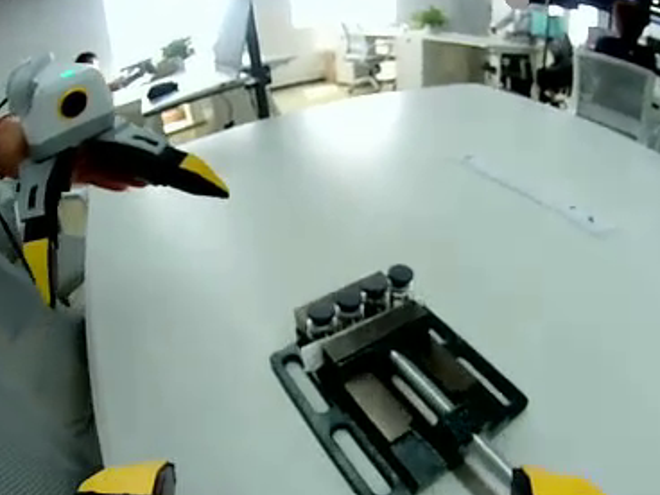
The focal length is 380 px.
[request] The spot at pixel <269, 465> or the spot at pixel <470, 69>: which one is farther away from the camera?
[reply] spot at pixel <470, 69>
[request] Give me the depth of the spot at pixel <522, 146>. Use m. Just the number.
[reply] 0.658
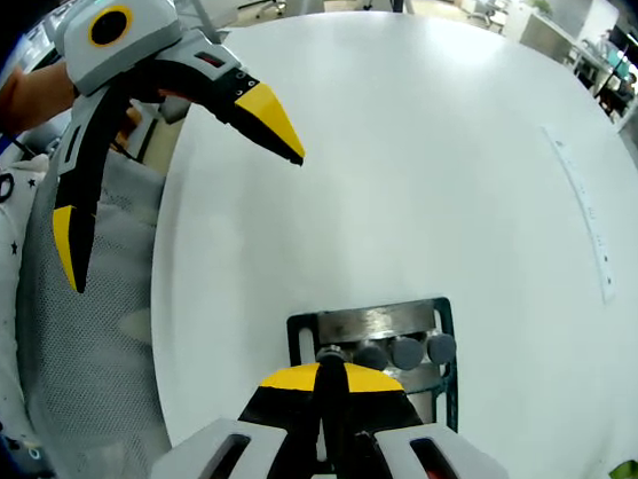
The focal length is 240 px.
[request] The spot at pixel <459, 260> or the spot at pixel <359, 84>: which one is farther away from the camera?
[reply] spot at pixel <359, 84>
[request] Give me the depth of the spot at pixel <503, 335>. Use m. Just the number.
[reply] 0.169
